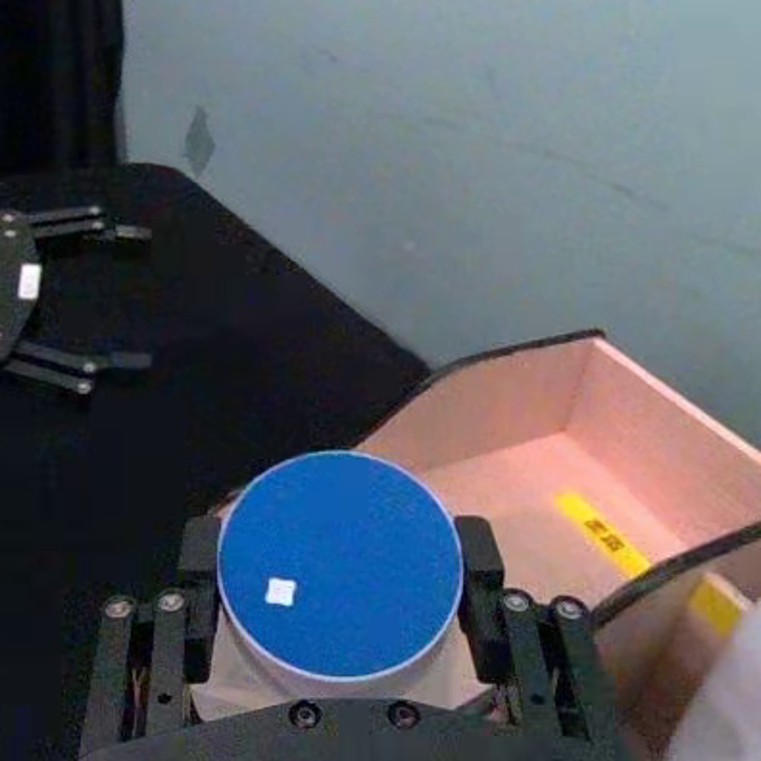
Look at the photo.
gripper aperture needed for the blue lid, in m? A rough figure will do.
about 0.05 m
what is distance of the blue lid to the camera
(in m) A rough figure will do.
about 0.14 m
